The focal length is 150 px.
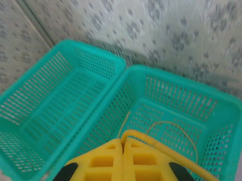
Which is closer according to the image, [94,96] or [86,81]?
[94,96]

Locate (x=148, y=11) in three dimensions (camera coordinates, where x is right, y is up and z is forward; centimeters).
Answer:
(5.5, 15.9, 29.5)

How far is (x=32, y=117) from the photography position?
46.3 centimetres

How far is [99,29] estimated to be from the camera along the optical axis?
422 millimetres

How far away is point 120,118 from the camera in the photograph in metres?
0.383

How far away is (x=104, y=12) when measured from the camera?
36.3 cm

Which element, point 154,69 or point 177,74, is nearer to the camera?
point 154,69

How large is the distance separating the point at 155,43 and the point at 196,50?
92mm

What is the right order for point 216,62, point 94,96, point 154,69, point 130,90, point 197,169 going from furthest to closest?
point 94,96 > point 130,90 > point 154,69 > point 216,62 > point 197,169

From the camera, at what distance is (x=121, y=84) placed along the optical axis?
1.154 ft

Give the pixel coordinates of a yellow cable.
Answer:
[166,149]

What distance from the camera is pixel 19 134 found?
0.430 m

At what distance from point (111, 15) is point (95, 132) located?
0.280m

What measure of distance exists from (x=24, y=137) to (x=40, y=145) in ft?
0.206

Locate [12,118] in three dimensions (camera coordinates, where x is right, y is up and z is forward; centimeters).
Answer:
(-31.7, -8.2, 42.7)

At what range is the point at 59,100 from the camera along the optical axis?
480mm

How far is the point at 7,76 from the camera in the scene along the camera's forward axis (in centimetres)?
57.1

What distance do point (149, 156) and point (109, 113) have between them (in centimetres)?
27.8
